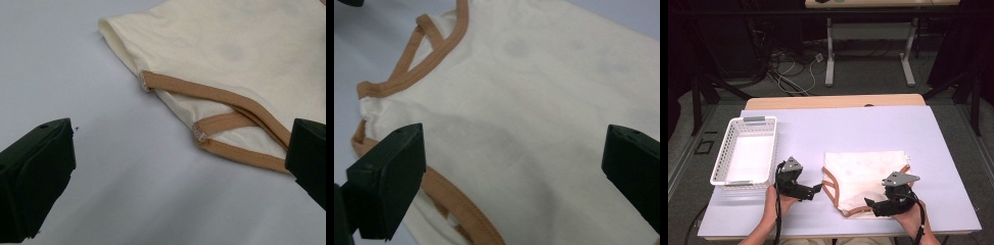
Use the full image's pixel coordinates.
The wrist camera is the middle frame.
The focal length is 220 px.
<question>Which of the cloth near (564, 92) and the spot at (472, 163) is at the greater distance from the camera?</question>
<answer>Probably the cloth near (564, 92).</answer>
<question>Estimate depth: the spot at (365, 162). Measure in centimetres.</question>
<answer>That's 6.3 cm.</answer>
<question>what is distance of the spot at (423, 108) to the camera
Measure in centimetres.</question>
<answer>About 16.8 cm.</answer>
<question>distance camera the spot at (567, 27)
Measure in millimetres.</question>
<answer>Depth: 208 mm.</answer>
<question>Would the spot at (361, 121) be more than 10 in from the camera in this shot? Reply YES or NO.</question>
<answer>NO</answer>
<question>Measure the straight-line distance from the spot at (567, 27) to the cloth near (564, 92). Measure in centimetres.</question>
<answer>Just about 7.8 cm.</answer>
